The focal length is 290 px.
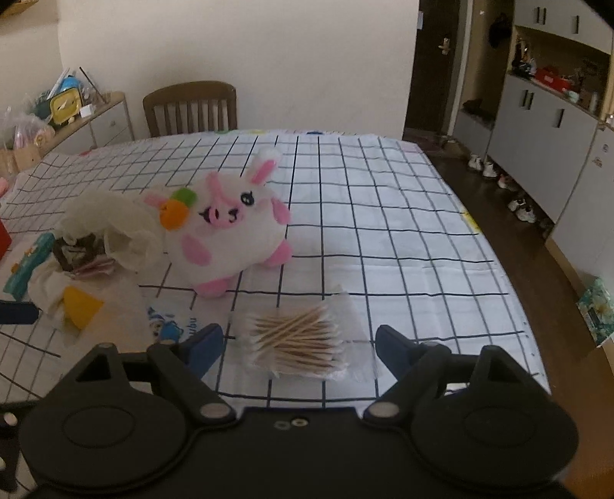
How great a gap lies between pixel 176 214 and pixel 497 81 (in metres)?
2.921

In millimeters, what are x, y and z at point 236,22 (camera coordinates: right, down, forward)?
(-255, -940, 804)

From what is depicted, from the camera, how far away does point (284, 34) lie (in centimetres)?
86.0

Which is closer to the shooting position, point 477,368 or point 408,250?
point 477,368

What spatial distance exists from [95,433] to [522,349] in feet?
0.979

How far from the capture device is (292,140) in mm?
488

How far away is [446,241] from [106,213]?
0.376m

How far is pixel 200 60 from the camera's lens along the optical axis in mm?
908

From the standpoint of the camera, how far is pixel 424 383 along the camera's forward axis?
6.7 centimetres

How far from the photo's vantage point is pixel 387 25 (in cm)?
82.2

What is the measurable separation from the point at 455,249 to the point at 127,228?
349mm

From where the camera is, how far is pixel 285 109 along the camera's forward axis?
3.609 ft

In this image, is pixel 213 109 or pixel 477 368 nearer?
pixel 477 368

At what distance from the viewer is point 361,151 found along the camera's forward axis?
1.515ft

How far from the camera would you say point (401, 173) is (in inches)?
16.18

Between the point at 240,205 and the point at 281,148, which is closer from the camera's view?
the point at 240,205

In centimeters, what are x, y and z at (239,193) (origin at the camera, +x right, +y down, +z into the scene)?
(-4.8, -5.3, 21.5)
